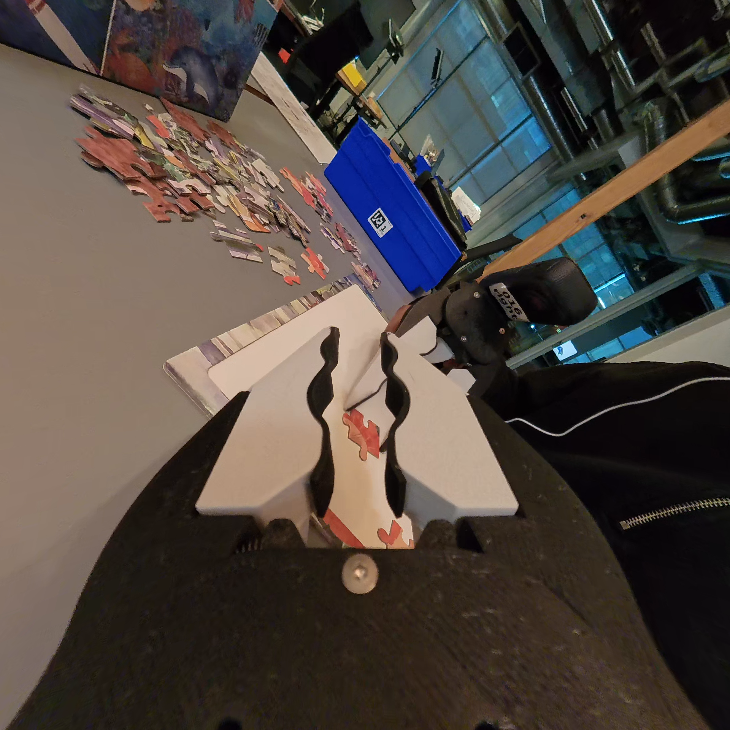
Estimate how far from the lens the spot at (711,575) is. approximately 0.193 m
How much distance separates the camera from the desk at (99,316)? approximately 0.137 m
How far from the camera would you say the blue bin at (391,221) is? approximately 0.537 m
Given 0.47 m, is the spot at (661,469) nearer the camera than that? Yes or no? yes
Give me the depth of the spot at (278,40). approximately 2.074 m
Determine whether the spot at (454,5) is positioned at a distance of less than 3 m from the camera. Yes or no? no
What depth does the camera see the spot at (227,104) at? approximately 0.328 m
